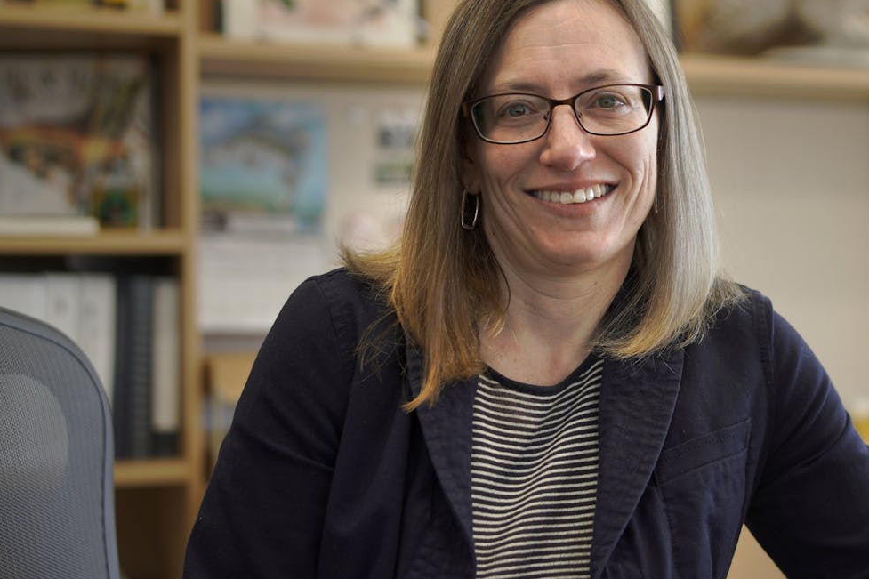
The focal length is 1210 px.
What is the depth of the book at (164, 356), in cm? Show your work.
Edge pixels: (168, 278), (165, 455)
Actual size ≈ 31.7 cm
Apparent size = √((168 - 165)² + (455 - 278)²) = 177 px
Depth = focal length × actual size / apparent size = 1210 × 31.7 / 177 = 216.7 cm
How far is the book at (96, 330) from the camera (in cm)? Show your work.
Edge pixels: (111, 277), (109, 397)
Actual size ≈ 21.4 cm
Apparent size = √((111 - 109)² + (397 - 277)²) = 120 px
Depth = focal length × actual size / apparent size = 1210 × 21.4 / 120 = 215.8 cm
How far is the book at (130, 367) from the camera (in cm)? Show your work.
Edge pixels: (134, 274), (133, 458)
Actual size ≈ 32.8 cm
Apparent size = √((134 - 133)² + (458 - 274)²) = 184 px
Depth = focal length × actual size / apparent size = 1210 × 32.8 / 184 = 215.7 cm
